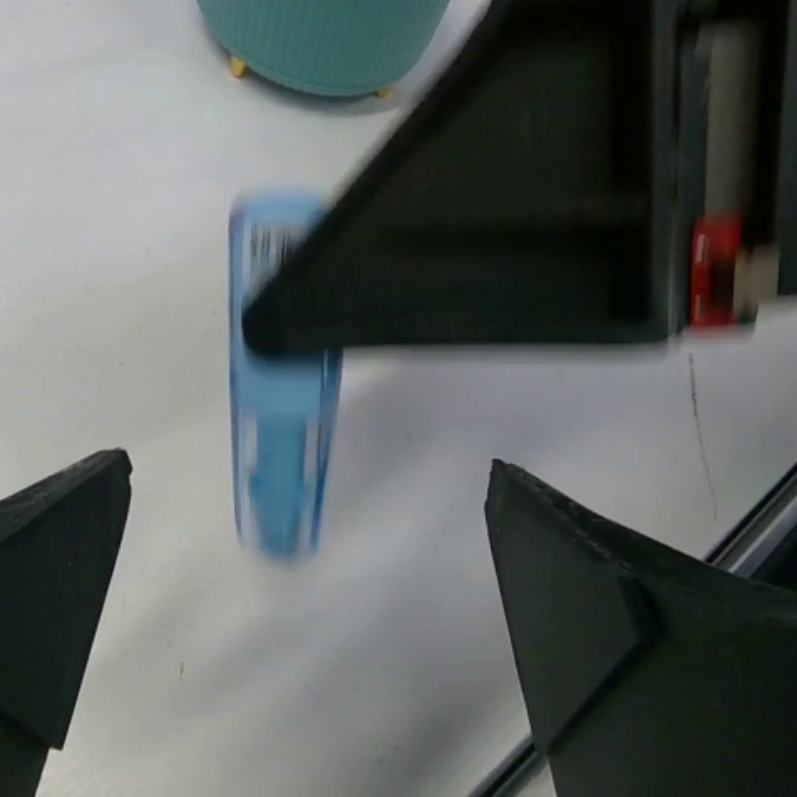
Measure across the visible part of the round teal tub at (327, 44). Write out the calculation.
Actual span ≈ 11.6 cm
Edges: (221, 45), (427, 45)
Span in the image = 427 - 221 = 206 px
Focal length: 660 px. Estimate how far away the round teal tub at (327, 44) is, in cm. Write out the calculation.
Distance from the camera = focal length * actual span / span in the image = 660 * 11.6 / 206 = 37.2 cm
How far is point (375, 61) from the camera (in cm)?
35.7
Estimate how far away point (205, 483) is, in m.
0.289
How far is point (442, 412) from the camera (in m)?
0.332
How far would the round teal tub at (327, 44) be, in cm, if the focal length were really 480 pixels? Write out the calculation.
Distance from the camera = focal length * actual span / span in the image = 480 * 11.6 / 206 = 27.0 cm
